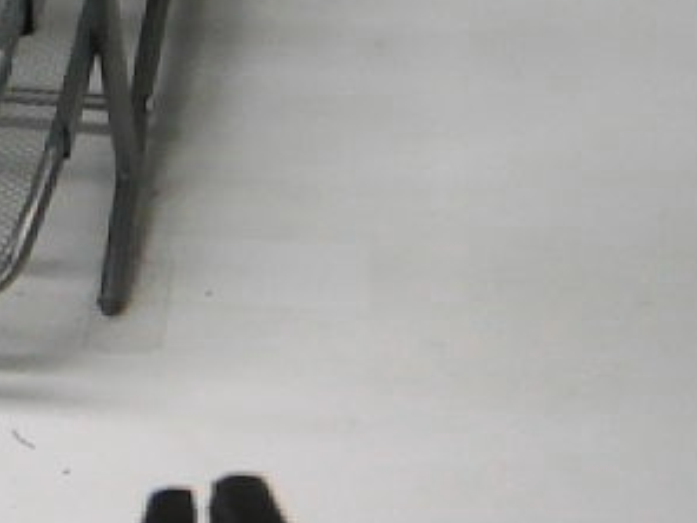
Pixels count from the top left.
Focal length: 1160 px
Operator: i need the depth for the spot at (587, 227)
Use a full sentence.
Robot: The camera sees the spot at (587, 227) at a depth of 45.2 centimetres.
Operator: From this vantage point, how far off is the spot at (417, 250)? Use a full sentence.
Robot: The depth at the spot at (417, 250) is 44.5 centimetres.
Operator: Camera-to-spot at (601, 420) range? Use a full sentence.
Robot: The picture puts the spot at (601, 420) at a depth of 40.8 centimetres.
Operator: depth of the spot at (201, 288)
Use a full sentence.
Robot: The spot at (201, 288) appears at a camera distance of 43.4 centimetres.
